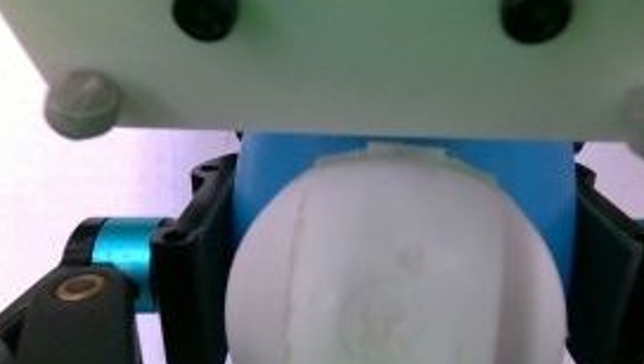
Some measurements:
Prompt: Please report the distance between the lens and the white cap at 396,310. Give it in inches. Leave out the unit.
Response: 2.2

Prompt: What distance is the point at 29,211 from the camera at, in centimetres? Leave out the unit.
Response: 34.1

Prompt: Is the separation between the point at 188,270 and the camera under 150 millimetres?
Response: Yes.

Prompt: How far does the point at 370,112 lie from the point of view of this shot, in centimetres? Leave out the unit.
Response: 6.0

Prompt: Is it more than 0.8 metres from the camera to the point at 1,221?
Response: No.

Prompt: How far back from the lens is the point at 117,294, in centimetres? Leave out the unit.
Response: 7.2

